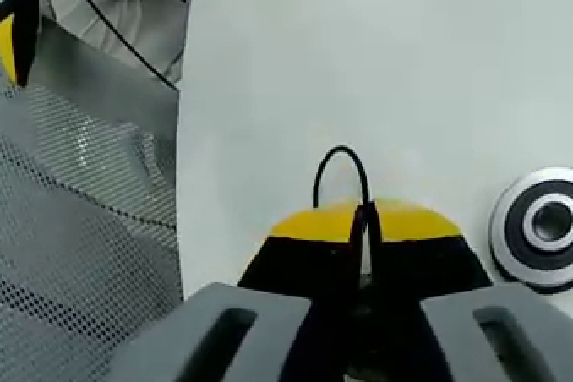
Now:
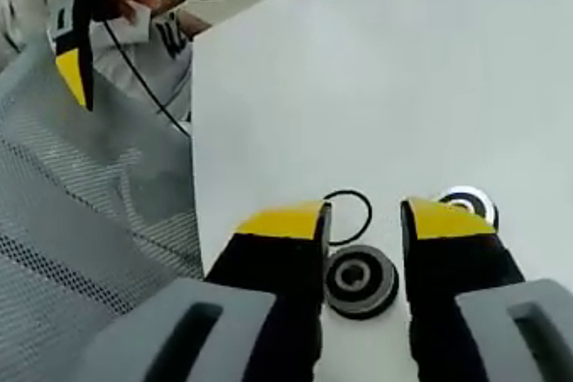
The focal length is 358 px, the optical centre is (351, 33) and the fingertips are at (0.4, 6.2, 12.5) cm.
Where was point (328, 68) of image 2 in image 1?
out of view
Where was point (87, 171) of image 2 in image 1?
[65, 150]
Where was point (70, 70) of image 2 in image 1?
[3, 39]
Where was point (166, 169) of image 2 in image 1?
[156, 134]
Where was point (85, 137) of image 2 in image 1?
[60, 111]
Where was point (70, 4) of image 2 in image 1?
out of view
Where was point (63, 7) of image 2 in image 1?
out of view
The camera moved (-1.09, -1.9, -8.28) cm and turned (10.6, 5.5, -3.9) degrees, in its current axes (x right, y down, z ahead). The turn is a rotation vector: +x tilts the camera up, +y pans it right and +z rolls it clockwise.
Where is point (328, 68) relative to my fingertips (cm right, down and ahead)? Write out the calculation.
In image 1: out of view, so can't triangulate
Depth ≈ 37.1 cm
Right of the camera = (x − centre x) × depth / focal length = (328 − 351) × 37.1 / 358 = -2.4 cm
Down from the camera = (y − centre y) × depth / focal length = (68 − 33) × 37.1 / 358 = 3.6 cm
From the fingertips = (right, down, depth) − fingertips = (-2.4, 3.6, 37.1) − (0.4, 6.2, 12.5) = (-2.8, -2.6, 24.6) cm
Between the fingers? no
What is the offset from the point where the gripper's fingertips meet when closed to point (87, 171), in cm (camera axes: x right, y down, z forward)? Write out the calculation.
In image 1: (65, 150)
Lens distortion: too large to triangulate
Depth ≈ 21.7 cm
Right of the camera ≈ -21.6 cm
Down from the camera ≈ 11.3 cm
From the fingertips = (right, down, depth) − fingertips = (-21.6, 11.3, 21.7) − (0.4, 6.2, 12.5) = (-22.0, 5.1, 9.2) cm
Between the fingers? no
